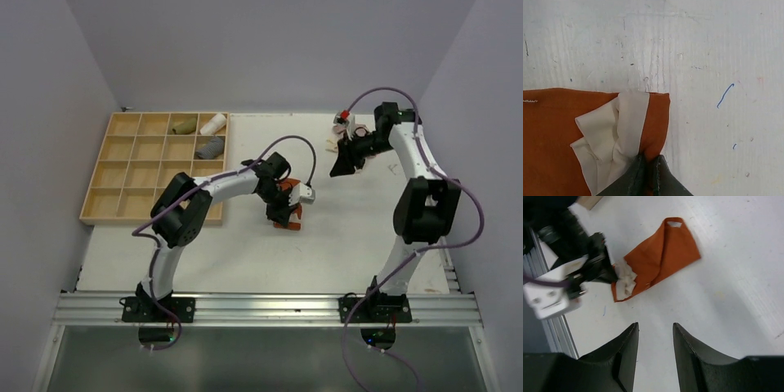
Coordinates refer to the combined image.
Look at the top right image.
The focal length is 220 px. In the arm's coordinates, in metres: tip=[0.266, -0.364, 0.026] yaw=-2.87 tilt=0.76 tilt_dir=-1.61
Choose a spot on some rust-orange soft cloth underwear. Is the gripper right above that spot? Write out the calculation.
Rust-orange soft cloth underwear: at (529, 148)
Going straight down, the gripper lands at: (645, 151)
Offset right in the picture ≈ -0.074 m
Offset up in the picture ≈ 0.011 m
Picture right, in the arm's axes = (cos(yaw), sin(yaw)) = (cos(-2.87), sin(-2.87)) = (-0.963, -0.268)
Picture up, in the arm's axes = (-sin(yaw), cos(yaw)) = (0.268, -0.963)
Move = offset right · picture right + offset up · picture up = -0.074 · (-0.963, -0.268) + 0.011 · (0.268, -0.963) = (0.074, 0.009) m
Target = tip + move = (0.266, -0.364) + (0.074, 0.009) = (0.340, -0.355) m
Distance to move = √(0.074² + 0.009²) = 0.075 m
Lined up (within 0.02 m)? 0.075 ≥ 0.02, so no
